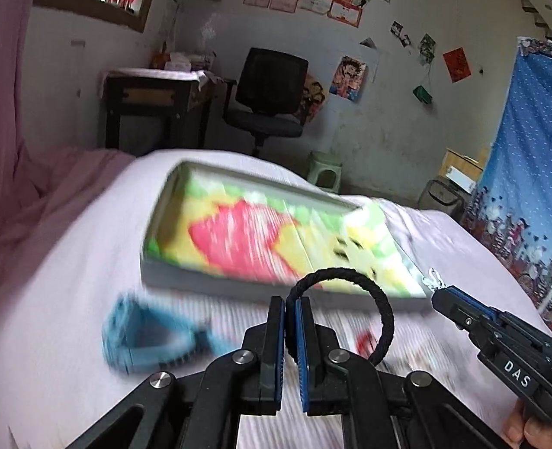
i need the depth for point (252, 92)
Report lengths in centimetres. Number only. 171.1
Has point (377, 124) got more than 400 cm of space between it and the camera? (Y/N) N
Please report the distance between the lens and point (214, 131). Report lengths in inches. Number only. 79.5
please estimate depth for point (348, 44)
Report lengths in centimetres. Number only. 178.6
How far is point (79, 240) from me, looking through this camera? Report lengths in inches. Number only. 9.7
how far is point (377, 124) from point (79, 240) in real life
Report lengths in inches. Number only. 95.2
